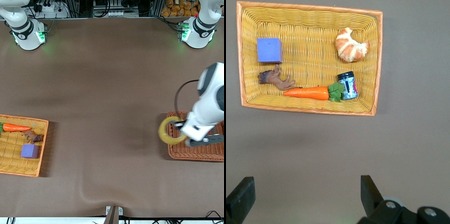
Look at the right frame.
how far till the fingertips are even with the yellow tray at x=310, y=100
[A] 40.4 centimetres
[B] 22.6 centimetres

[A] 40.4 centimetres

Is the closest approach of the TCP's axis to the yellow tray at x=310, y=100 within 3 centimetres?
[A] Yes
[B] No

[B] No

